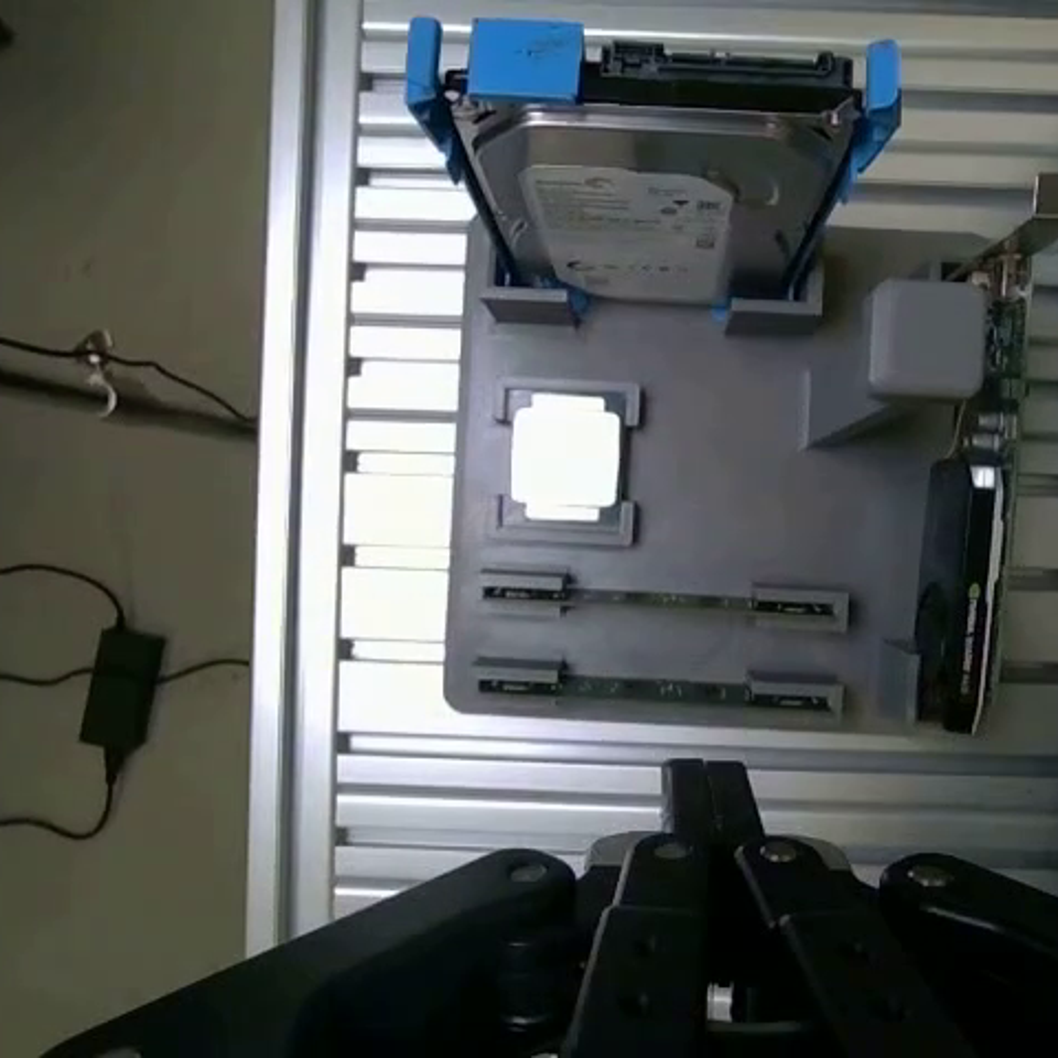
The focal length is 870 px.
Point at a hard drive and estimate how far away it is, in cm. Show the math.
Pixel: (644, 170)
Edge pixels: (443, 151), (855, 177)
Size in pixels = sqrt((855 - 443)^2 + (177 - 151)^2) = 413 px
Actual size: about 11.0 cm
Distance from the camera = focal length * actual size / size in pixels = 870 * 11.0 / 413 = 23.2 cm
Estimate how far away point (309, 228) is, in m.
0.370
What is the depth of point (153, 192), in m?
1.233
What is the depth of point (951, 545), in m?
0.292
